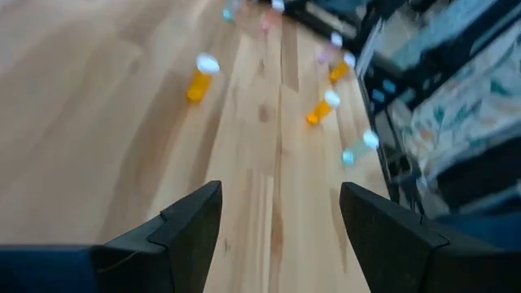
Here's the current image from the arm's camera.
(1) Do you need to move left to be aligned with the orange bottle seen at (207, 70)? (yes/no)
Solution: yes
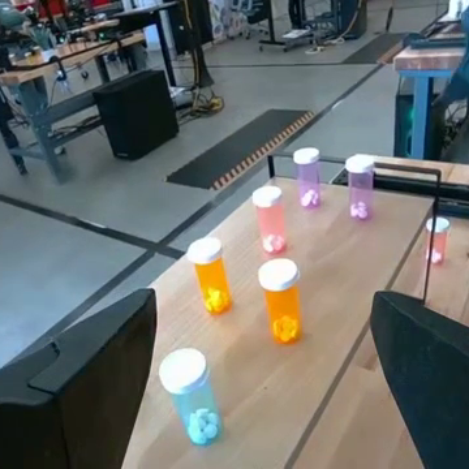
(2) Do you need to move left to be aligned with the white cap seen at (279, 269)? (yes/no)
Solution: no
